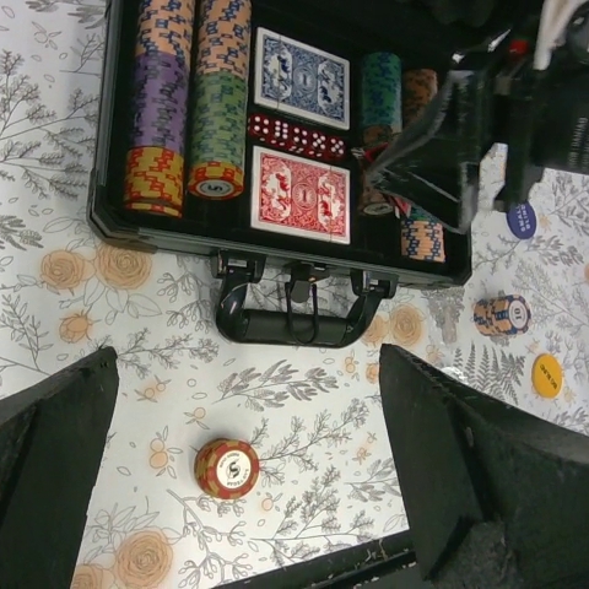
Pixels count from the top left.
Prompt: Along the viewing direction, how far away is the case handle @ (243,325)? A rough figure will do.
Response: 14 inches

